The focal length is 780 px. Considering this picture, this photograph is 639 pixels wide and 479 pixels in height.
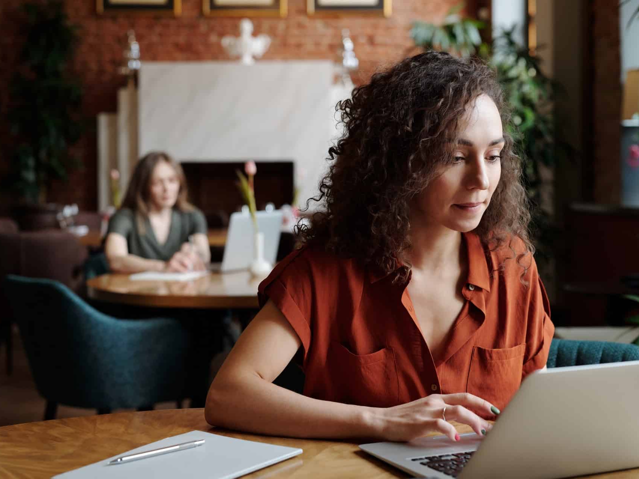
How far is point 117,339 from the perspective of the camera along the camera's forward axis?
274 centimetres

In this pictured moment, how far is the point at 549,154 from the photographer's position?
17.2 ft

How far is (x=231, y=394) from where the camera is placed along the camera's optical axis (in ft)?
3.89

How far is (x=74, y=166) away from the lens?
841 cm

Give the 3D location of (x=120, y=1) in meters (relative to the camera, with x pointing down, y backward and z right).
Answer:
(-2.56, -8.40, -2.14)

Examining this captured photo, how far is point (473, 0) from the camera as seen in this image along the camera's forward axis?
8.66 metres

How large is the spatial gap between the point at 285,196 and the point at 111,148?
193 centimetres

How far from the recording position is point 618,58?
5.10 m

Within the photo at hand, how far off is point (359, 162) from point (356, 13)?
7501mm

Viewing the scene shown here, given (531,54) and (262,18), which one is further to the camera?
(262,18)

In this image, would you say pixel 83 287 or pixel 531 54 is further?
pixel 531 54

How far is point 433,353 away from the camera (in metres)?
1.35

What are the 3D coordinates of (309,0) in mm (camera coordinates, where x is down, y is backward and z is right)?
(-2587, -8445, -109)

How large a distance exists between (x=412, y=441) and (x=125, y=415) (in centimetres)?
46

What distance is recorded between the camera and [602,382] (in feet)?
2.82

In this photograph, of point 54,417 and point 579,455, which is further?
point 54,417

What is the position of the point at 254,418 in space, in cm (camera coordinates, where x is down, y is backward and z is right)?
(27, -116, -10)

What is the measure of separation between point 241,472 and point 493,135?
695 millimetres

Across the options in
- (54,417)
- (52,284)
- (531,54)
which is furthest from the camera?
(531,54)

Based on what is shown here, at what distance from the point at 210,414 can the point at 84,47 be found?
7.96 m

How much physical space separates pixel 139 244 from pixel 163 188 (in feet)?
1.00

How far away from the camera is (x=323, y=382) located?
1.33 metres

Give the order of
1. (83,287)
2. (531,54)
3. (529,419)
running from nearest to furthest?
(529,419), (83,287), (531,54)
